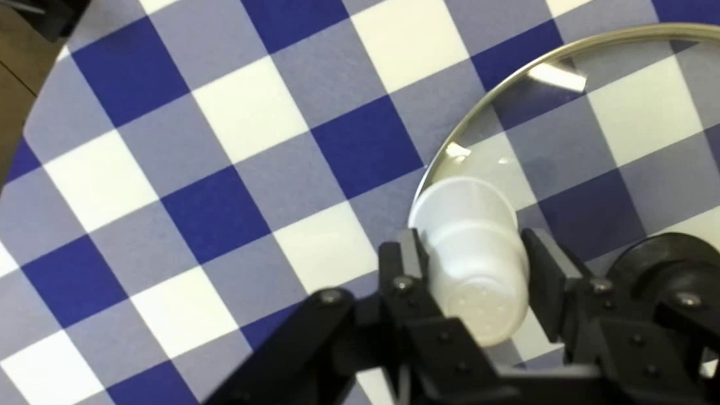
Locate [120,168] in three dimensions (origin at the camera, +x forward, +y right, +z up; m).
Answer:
(0.262, -0.127, 0.018)

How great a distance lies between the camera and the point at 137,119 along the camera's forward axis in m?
0.26

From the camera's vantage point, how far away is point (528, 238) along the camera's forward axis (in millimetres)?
162

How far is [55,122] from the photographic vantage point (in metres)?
0.26

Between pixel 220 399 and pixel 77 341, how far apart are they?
0.799 ft

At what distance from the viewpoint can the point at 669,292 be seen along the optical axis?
197 millimetres

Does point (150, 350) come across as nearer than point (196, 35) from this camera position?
No

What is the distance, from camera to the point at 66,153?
26.3 centimetres

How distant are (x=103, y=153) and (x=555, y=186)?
0.24 m

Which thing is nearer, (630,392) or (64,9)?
(630,392)

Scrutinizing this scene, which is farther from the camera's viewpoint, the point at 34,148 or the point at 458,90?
the point at 34,148

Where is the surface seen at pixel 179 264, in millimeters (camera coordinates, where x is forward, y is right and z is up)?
(270, -100, -34)

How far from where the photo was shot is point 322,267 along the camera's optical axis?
26.4 centimetres

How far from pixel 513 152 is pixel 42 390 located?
304 millimetres

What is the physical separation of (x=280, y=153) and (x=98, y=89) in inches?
3.90

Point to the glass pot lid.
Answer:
(569,51)

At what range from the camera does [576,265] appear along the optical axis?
14.0 cm

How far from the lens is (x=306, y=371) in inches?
3.77
